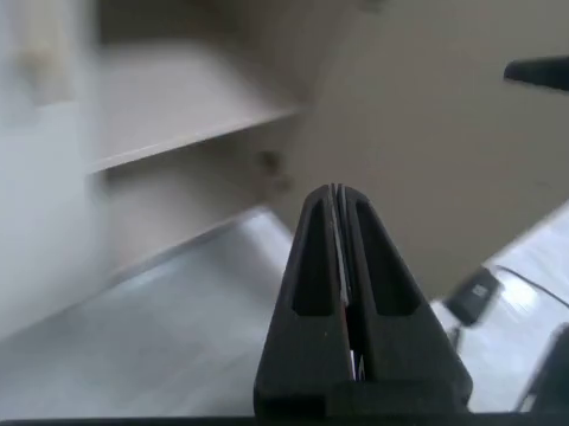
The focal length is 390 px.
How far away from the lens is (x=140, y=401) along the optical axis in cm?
70.7

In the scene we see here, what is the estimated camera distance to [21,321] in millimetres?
603

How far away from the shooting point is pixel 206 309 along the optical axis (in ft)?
2.779

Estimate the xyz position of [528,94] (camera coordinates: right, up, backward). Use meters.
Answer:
(0.311, 0.152, -0.470)

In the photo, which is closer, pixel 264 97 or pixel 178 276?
pixel 264 97

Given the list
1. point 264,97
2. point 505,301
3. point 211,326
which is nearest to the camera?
point 264,97

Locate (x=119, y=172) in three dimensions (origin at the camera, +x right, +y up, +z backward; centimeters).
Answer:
(-34.1, 8.5, -82.1)

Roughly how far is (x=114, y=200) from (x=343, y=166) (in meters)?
0.455

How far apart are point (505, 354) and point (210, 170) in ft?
2.968

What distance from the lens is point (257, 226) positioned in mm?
1016

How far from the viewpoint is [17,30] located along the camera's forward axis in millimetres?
300

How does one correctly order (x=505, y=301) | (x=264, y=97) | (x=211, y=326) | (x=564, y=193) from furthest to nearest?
(x=505, y=301), (x=211, y=326), (x=264, y=97), (x=564, y=193)

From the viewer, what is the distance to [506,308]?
107.8 centimetres

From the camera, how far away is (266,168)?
83.3 cm

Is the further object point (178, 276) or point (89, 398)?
point (178, 276)

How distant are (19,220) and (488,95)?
1.951ft

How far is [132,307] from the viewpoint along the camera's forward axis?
0.803m

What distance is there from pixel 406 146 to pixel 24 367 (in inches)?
29.55

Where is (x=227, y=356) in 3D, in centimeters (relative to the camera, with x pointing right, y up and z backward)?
(-11.8, -29.8, -80.0)

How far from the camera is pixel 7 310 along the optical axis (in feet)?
1.828

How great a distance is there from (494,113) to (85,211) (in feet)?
1.824

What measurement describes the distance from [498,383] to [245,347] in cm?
65.1
